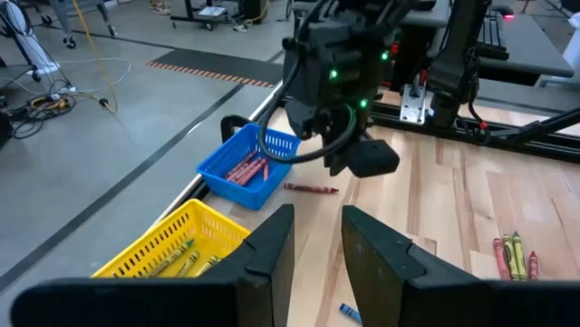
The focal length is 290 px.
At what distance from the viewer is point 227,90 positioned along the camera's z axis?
8.619 ft

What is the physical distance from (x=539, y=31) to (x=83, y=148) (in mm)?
2479

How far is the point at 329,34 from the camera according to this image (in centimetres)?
28.1

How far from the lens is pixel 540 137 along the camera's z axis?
58.7 cm

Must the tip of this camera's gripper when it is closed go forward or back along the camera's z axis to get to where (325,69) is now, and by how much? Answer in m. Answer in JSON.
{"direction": "forward", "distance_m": 0.173}

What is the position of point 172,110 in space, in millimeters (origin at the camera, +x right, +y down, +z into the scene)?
(-975, -453, 2379)

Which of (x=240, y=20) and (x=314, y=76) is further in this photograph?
(x=240, y=20)

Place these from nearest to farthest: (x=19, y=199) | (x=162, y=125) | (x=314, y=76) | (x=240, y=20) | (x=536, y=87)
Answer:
(x=314, y=76), (x=19, y=199), (x=162, y=125), (x=536, y=87), (x=240, y=20)

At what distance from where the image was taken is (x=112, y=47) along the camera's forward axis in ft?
11.340

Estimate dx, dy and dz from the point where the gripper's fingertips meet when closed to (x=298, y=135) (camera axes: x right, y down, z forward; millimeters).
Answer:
(-3, -57, 261)

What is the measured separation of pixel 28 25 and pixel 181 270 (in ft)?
10.929

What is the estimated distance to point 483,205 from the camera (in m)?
0.471

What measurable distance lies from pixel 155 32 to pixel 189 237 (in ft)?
14.053

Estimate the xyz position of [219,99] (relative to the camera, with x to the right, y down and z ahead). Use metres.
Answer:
(-0.623, -0.570, 2.510)

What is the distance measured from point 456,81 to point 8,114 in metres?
2.969

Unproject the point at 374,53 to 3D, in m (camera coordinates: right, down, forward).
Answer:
(0.089, -0.123, 0.318)

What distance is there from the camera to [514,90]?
261.2cm

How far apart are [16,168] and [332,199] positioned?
2.229 meters

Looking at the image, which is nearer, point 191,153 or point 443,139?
point 443,139

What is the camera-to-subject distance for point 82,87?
2.674 m

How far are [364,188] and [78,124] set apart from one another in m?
2.465

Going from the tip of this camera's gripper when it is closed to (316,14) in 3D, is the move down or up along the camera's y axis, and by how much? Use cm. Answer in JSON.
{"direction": "up", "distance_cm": 17.4}

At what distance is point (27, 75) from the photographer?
277.4 cm

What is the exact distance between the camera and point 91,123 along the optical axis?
2216mm

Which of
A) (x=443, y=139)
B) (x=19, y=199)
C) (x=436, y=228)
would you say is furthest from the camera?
(x=19, y=199)

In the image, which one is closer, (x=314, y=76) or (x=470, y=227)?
(x=314, y=76)

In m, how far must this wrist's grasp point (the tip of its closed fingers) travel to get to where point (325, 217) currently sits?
0.349
